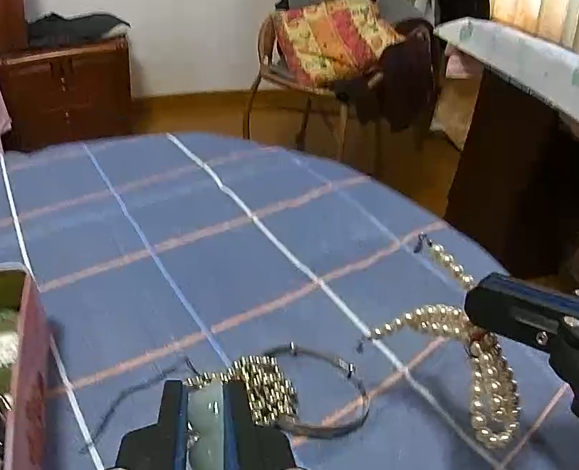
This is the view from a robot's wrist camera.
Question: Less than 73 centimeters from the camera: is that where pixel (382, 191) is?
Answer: yes

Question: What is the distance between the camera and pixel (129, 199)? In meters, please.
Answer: 0.364

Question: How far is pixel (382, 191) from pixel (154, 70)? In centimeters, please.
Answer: 192.6

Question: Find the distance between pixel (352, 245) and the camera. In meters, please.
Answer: 0.355

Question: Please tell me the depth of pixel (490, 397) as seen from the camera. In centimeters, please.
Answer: 17.4

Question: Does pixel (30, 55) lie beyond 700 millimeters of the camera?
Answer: yes

